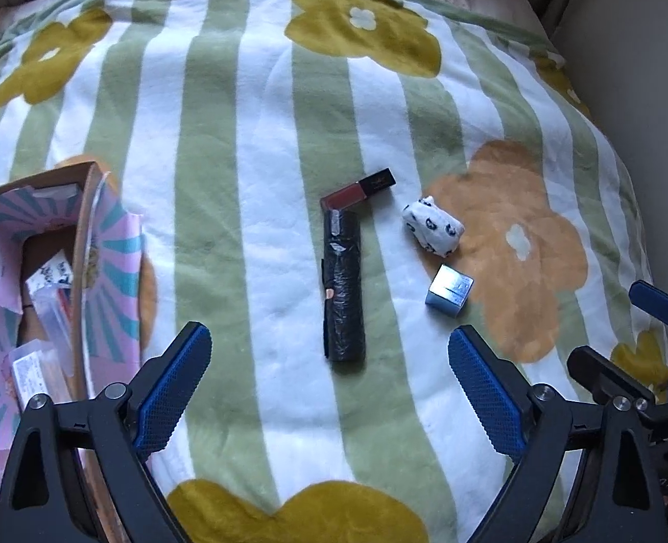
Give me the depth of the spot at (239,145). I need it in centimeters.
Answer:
32.0
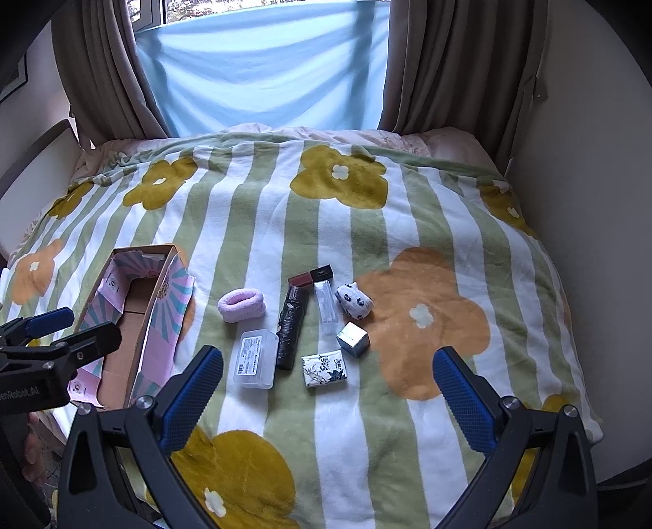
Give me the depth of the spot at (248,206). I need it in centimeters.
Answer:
53.9
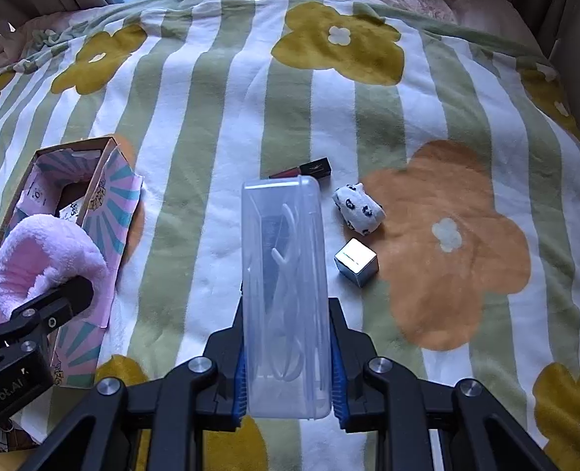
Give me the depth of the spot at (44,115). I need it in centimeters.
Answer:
46.8
